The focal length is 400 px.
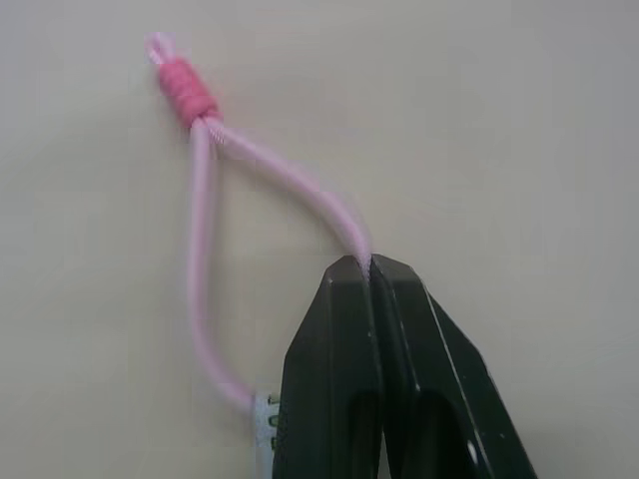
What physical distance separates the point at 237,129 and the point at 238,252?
0.126 ft

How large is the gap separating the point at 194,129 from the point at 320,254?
0.054 meters

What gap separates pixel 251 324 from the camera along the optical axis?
98mm

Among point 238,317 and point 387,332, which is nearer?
point 387,332

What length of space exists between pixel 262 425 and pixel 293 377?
0.027m

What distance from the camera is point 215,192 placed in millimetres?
113

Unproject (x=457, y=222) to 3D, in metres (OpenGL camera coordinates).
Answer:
(0.035, 0.005, -0.101)

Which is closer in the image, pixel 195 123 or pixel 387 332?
pixel 387 332

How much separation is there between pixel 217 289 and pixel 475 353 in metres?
0.066

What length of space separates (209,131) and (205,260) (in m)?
0.039

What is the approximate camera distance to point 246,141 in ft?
0.364

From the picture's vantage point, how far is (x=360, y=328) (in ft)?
0.212

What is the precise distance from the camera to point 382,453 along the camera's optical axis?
71mm

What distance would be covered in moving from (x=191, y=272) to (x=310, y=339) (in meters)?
0.051

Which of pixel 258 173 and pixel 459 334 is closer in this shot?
pixel 459 334

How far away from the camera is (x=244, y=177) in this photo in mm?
113

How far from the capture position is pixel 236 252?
0.107m

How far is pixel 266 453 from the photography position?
0.260 feet

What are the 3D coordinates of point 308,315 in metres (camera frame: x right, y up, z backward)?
(-0.002, -0.014, -0.072)

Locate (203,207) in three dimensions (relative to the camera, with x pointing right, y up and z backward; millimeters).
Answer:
(-32, 9, -110)

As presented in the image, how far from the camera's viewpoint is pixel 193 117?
117mm
